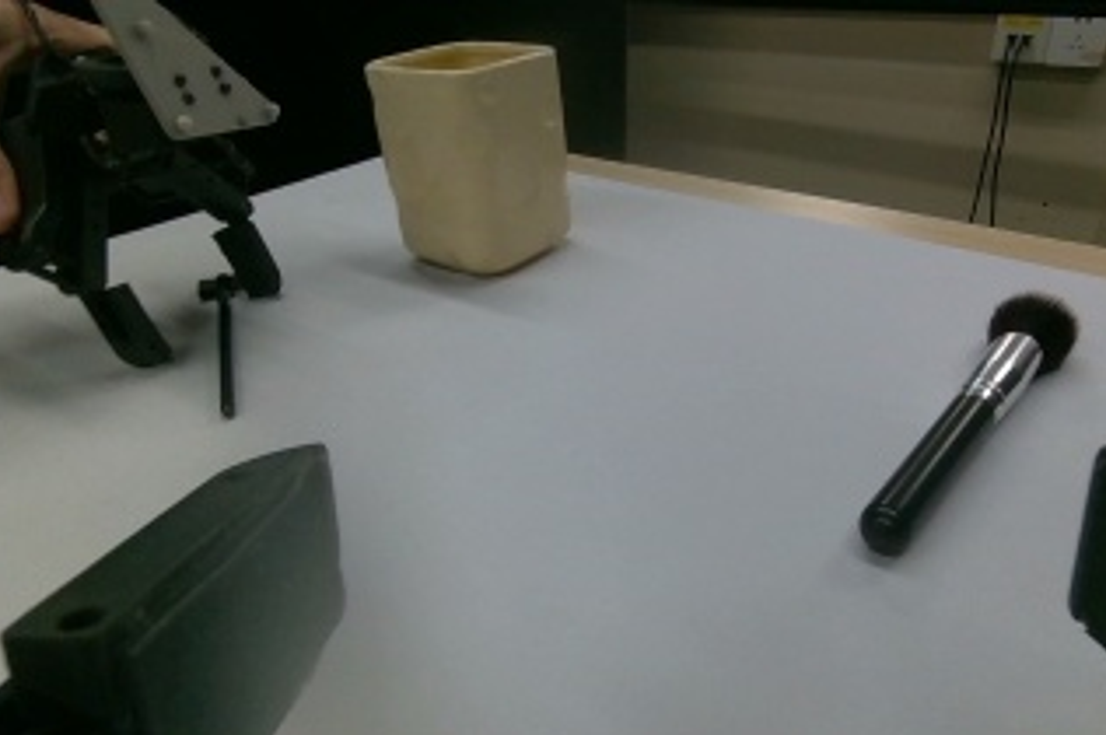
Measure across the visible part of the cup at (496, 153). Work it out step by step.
Real span: about 9.7 cm
Endpoints: (390, 175), (565, 140)
Span in the image = sqrt((565 - 390)^2 + (175 - 140)^2) = 178 px
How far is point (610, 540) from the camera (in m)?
0.247
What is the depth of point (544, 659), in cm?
20.9
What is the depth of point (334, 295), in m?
0.418
